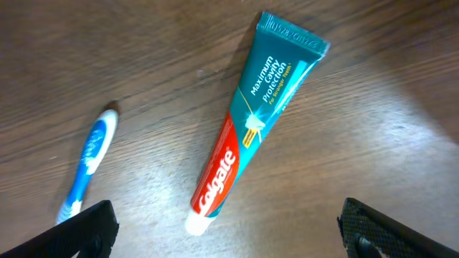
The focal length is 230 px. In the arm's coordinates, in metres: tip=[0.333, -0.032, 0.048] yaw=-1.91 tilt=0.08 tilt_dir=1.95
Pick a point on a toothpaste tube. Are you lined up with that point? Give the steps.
Toothpaste tube: at (287, 51)
Going straight down, the gripper lands at: (232, 156)
Offset right in the image ≈ 0.025 m
Offset up in the image ≈ 0.055 m
Image right, in the arm's axes = (cos(yaw), sin(yaw)) = (cos(-1.91), sin(-1.91)) = (-0.333, -0.943)
Image up, in the arm's axes = (-sin(yaw), cos(yaw)) = (0.943, -0.333)
Move = offset right × image right + offset up × image up = 0.025 × (-0.333, -0.943) + 0.055 × (0.943, -0.333) = (0.044, -0.042) m
Goal = tip + move = (0.333, -0.032) + (0.044, -0.042) = (0.377, -0.074) m
Distance to move = √(0.044² + (-0.042)²) = 0.061 m
Lined up (within 0.02 m)? 0.061 ≥ 0.02, so no
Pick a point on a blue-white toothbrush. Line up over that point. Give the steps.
Blue-white toothbrush: at (97, 140)
Going straight down, the gripper lands at: (232, 156)
Offset right in the image ≈ -0.080 m
Offset up in the image ≈ 0.004 m
Image right, in the arm's axes = (cos(yaw), sin(yaw)) = (cos(-1.91), sin(-1.91)) = (-0.333, -0.943)
Image up, in the arm's axes = (-sin(yaw), cos(yaw)) = (0.943, -0.333)
Move = offset right × image right + offset up × image up = -0.080 × (-0.333, -0.943) + 0.004 × (0.943, -0.333) = (0.030, 0.074) m
Goal = tip + move = (0.333, -0.032) + (0.030, 0.074) = (0.363, 0.042) m
Distance to move = √(0.030² + 0.074²) = 0.080 m
Lined up before moving (within 0.02 m)? 0.080 ≥ 0.02, so no
